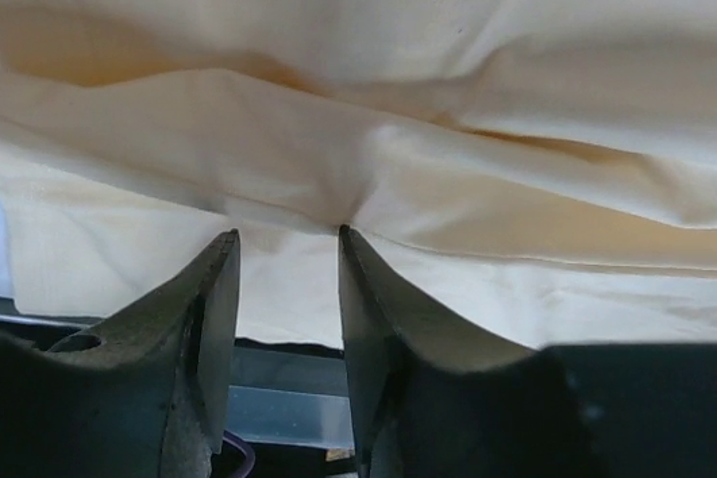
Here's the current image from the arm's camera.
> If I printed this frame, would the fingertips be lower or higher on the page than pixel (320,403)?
The fingertips are higher in the frame.
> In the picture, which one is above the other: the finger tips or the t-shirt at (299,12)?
The t-shirt at (299,12) appears above the finger tips in the picture.
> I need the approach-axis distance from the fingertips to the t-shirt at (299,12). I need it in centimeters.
About 1.6 centimeters along the axis.
